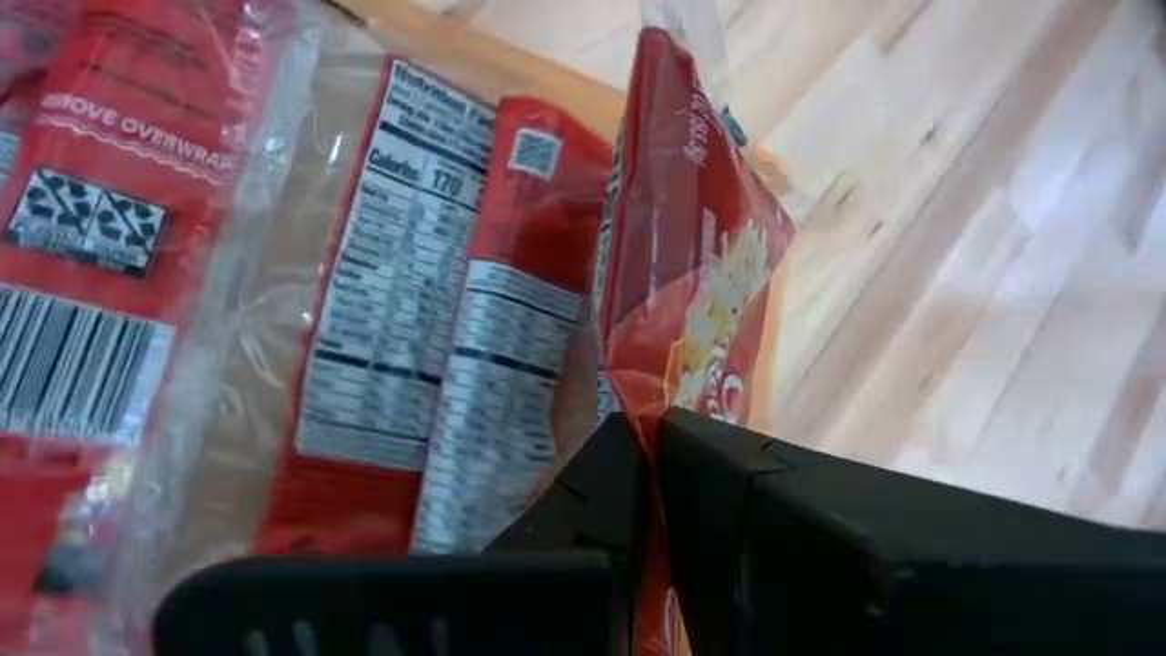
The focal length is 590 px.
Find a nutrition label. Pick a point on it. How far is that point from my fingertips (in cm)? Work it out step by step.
Where the fingertips would meet: pixel (642, 436), depth ≈ 11.0 cm
Nutrition label: pixel (378, 356), depth ≈ 16.4 cm
Ahead = object depth - fingertip depth = 16.4 - 11.0 = 5.4 cm
Right of the fingertips ≈ -6.9 cm
Down from the fingertips ≈ -1.3 cm
Distance = sqrt(ahead^2 + right^2 + down^2) = sqrt(5.4^2 + (-6.9)^2 + (-1.3)^2) = 8.9 cm
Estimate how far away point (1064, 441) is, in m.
0.435
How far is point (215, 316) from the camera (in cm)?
15.2
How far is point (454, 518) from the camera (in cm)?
16.1
